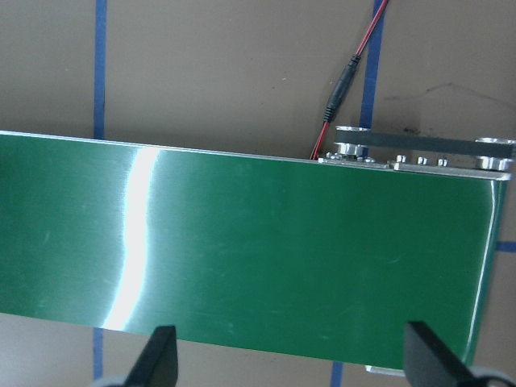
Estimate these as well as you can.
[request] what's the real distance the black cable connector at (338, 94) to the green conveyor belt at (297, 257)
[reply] 14.1 cm.
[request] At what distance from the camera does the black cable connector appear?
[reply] 31.4 cm.
